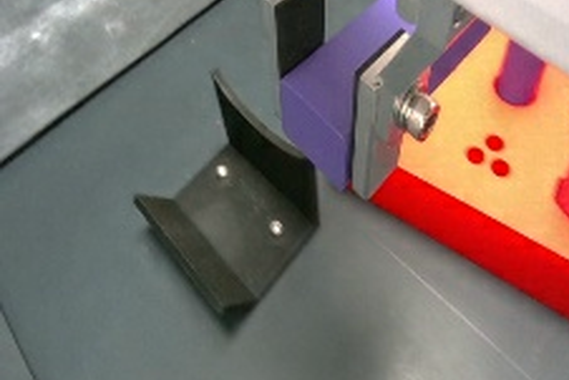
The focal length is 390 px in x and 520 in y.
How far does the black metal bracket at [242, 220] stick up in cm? Roughly 5.7 cm.
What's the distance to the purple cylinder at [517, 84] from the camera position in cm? Roughly 32.5 cm.
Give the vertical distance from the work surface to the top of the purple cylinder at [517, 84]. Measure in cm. Roughly 8.4 cm.
